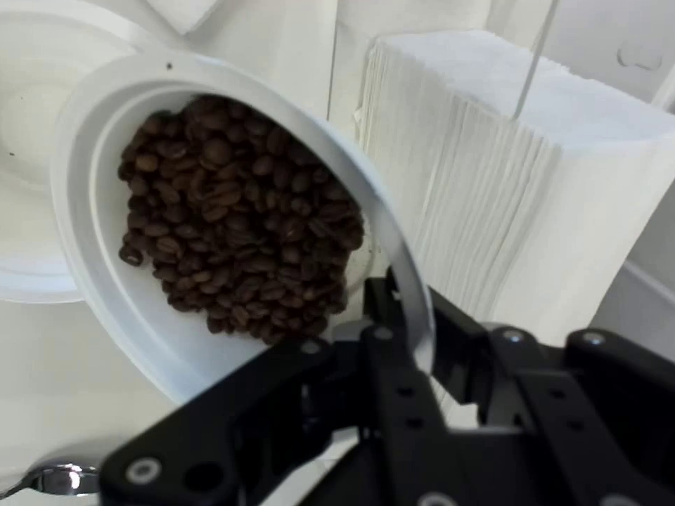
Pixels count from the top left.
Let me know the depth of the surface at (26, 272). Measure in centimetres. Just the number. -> 27.0
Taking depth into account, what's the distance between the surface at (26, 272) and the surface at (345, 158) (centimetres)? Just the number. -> 21.9
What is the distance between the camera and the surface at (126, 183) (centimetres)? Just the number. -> 21.6
